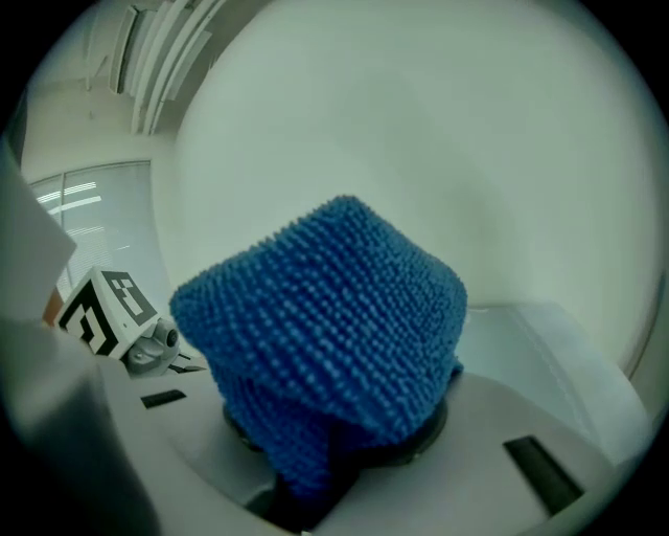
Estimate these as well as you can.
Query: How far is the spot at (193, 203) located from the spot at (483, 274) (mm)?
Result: 1211
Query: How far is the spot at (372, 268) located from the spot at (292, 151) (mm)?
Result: 552
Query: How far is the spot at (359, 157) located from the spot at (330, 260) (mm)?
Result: 411
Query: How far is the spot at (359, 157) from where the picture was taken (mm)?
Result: 344
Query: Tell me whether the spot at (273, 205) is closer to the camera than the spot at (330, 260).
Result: no
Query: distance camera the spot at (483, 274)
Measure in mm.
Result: 280
